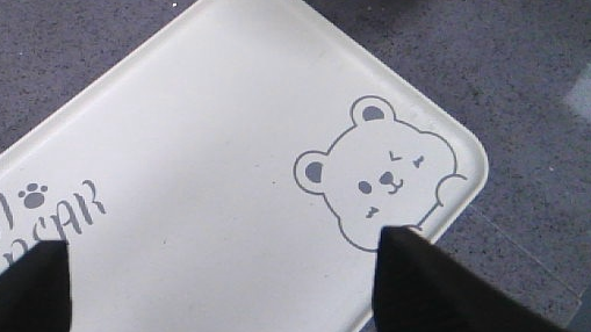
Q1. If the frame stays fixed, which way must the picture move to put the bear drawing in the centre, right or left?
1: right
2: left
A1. 2

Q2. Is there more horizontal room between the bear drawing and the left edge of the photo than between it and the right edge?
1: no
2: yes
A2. 2

